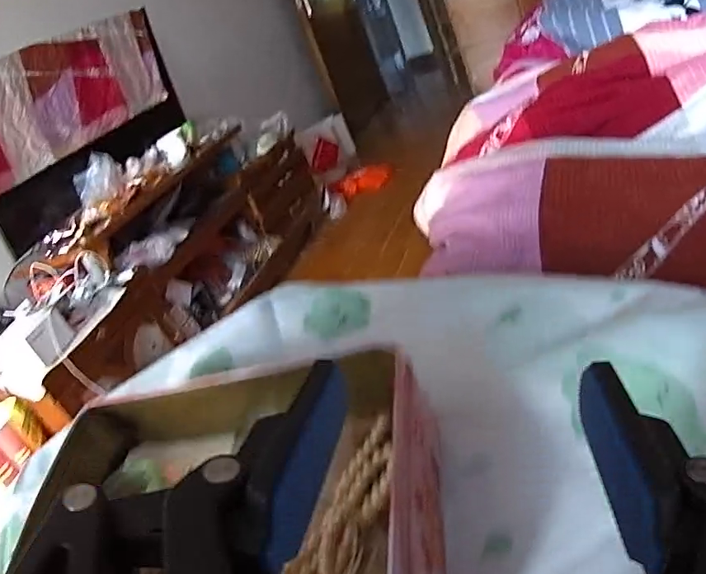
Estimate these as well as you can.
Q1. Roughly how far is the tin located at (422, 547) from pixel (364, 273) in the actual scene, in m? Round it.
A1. 1.51 m

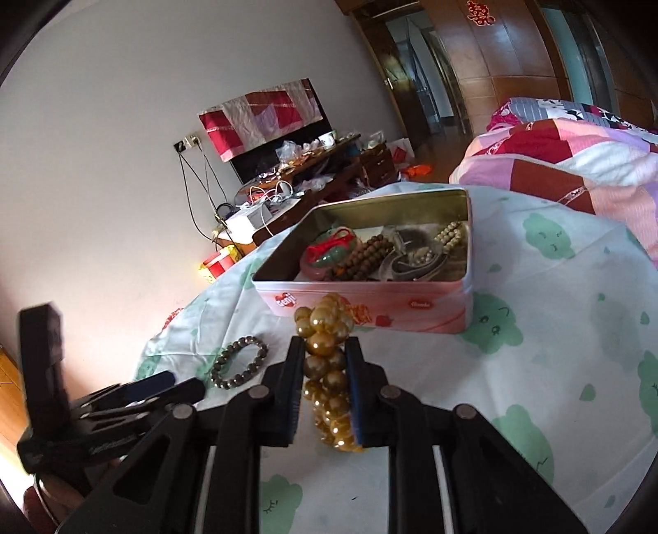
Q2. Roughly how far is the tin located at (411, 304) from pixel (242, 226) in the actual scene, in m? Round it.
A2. 1.15 m

